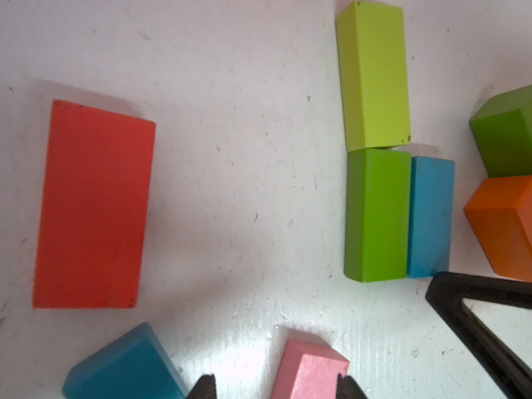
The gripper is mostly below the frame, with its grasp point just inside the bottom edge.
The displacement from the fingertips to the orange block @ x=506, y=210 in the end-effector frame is 5 inches right, 1 inch up and 4 inches forward.
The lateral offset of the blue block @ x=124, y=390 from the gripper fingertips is 2 inches left.
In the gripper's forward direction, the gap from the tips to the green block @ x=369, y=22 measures 4 inches.
